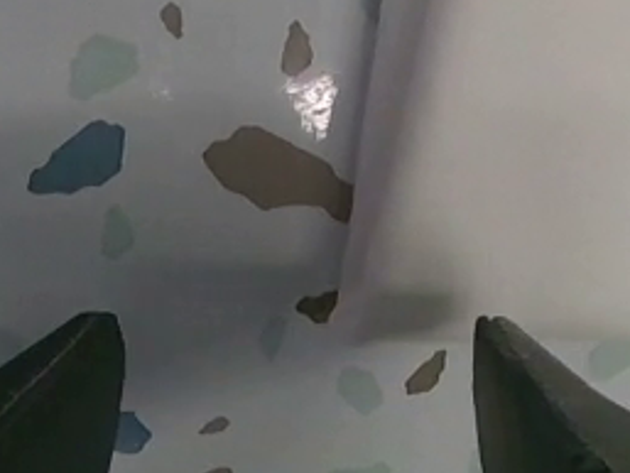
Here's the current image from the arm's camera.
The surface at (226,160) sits 6.0 in from the camera.
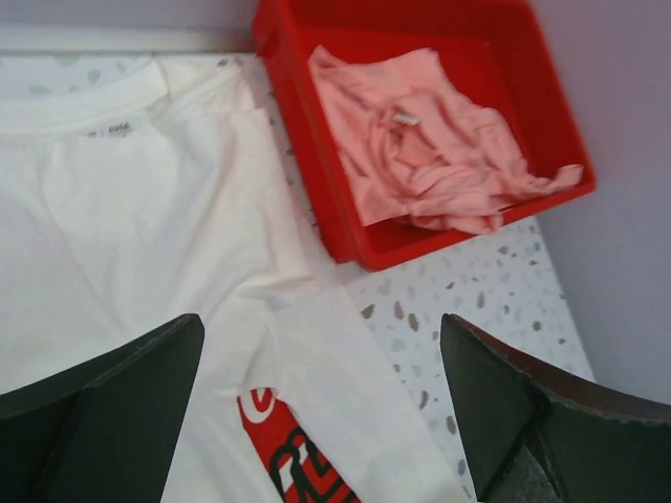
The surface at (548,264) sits 23.9 in from the camera.
